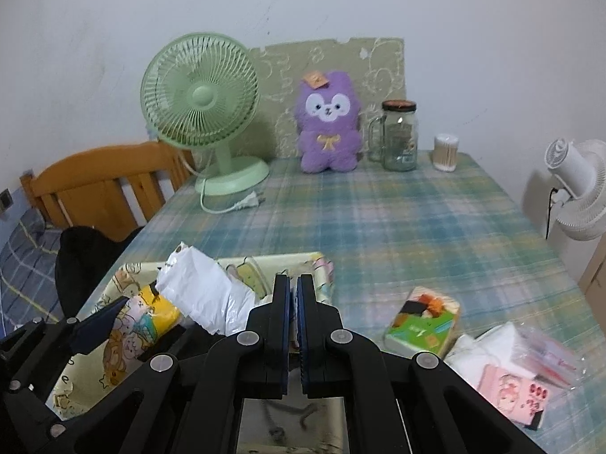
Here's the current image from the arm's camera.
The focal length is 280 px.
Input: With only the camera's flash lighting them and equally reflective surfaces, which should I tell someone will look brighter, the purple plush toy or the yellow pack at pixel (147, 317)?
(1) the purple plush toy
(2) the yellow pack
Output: (2) the yellow pack
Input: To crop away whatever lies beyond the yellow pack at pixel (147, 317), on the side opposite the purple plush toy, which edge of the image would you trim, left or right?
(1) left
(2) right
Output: (1) left
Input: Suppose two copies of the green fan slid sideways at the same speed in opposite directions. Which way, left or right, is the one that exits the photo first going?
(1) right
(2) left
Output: (2) left
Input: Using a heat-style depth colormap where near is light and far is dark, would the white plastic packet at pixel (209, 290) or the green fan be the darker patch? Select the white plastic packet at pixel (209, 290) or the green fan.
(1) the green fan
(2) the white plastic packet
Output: (1) the green fan
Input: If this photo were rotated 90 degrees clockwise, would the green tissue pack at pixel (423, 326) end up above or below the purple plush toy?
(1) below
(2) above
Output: (1) below
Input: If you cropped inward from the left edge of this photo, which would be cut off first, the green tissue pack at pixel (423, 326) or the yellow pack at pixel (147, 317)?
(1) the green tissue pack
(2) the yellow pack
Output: (2) the yellow pack
